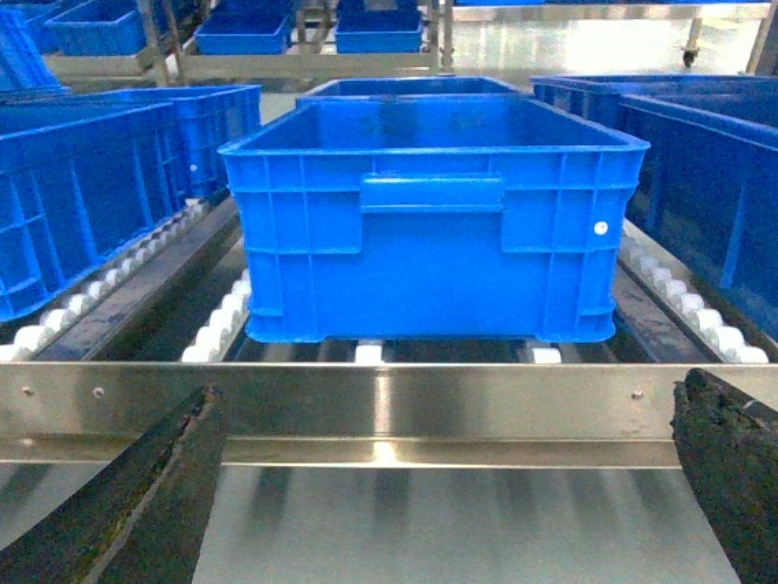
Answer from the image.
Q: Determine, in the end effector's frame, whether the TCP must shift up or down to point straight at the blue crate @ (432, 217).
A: The gripper should go down.
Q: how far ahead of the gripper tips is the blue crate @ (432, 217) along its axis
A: 12.2 inches more.
